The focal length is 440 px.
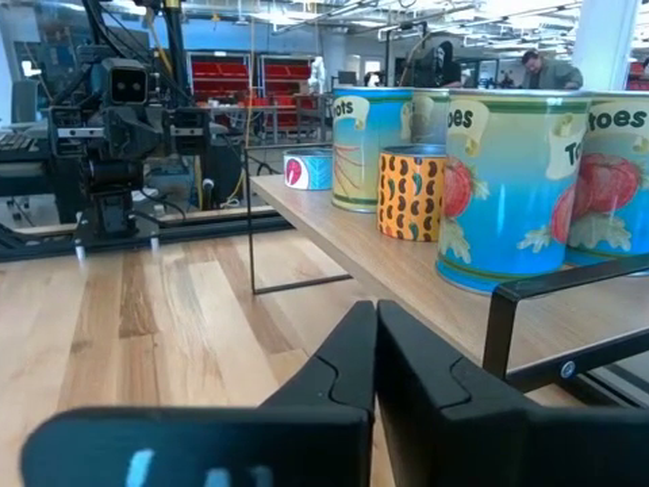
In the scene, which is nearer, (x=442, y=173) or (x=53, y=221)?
(x=442, y=173)

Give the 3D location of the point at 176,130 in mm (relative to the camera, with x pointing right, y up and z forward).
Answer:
(-197, 151, 590)

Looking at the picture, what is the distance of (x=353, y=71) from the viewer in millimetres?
4433

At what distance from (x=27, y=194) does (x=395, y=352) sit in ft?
4.106

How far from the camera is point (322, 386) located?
0.063 m

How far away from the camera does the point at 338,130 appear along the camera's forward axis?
368 millimetres

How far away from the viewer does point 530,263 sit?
0.216 m

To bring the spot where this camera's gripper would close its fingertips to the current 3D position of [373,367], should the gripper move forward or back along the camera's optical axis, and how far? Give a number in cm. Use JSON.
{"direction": "back", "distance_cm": 3.8}

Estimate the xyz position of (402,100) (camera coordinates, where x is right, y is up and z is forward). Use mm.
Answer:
(62, 114, 351)

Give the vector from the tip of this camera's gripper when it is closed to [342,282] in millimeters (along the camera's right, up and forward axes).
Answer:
(13, -33, 484)

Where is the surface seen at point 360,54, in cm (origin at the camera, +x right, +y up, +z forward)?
(36.3, 189.0, 440.3)

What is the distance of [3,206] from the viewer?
110.3 centimetres

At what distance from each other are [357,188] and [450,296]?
0.554 feet

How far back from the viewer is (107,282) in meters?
0.597

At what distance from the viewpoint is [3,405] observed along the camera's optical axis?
1.197 ft

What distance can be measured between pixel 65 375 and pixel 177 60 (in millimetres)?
1429

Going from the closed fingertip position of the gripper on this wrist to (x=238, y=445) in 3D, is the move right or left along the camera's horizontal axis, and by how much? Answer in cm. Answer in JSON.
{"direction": "left", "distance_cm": 1.9}

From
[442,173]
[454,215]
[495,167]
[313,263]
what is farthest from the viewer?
[313,263]

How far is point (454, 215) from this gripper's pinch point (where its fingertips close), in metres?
0.133

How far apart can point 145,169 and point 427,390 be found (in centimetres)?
81.7

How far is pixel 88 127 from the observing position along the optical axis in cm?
53.0

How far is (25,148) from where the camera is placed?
1137 millimetres

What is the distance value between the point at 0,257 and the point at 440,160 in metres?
0.688

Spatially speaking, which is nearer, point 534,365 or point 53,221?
point 534,365

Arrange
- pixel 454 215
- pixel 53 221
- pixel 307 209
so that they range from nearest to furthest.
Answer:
pixel 454 215
pixel 307 209
pixel 53 221

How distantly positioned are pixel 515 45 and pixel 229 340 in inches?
191.69

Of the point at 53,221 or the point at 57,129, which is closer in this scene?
the point at 57,129
